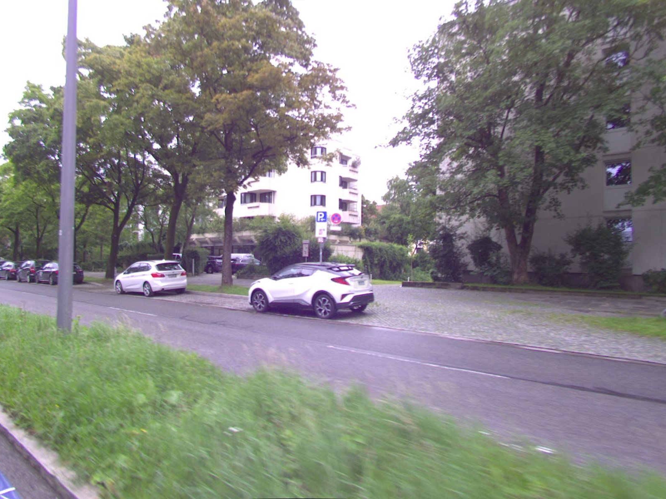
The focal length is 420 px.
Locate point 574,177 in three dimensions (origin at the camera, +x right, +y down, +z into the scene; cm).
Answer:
(1001, -293, 1810)

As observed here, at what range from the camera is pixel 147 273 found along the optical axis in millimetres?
17591

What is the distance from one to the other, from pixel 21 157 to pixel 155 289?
14895 millimetres

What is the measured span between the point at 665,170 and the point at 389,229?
39.0 m

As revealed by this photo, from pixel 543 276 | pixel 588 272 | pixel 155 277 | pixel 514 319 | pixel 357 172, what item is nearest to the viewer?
pixel 514 319

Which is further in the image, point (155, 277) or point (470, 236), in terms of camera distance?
point (470, 236)

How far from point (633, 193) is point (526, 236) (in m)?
6.24

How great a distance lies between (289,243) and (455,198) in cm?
1184

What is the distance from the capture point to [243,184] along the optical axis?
1837 cm

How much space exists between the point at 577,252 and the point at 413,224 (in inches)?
1507

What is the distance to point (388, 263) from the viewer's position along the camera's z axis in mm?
43410

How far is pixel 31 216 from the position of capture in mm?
39533

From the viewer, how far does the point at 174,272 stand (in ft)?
58.7

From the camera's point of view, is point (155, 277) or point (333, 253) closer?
point (155, 277)

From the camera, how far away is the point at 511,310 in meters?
12.6

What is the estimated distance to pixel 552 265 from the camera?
1943cm

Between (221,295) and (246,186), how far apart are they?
483 cm

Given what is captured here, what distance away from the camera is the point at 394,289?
20.0m

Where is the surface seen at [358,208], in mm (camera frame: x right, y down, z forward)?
(3413, -5550, 58499)

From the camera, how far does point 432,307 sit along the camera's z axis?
44.2 feet

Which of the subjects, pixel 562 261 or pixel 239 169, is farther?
pixel 562 261

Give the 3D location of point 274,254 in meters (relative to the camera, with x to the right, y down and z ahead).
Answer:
(-3.98, 0.33, 27.75)

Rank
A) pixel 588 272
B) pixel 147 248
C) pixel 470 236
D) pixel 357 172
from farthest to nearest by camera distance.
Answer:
1. pixel 357 172
2. pixel 147 248
3. pixel 470 236
4. pixel 588 272
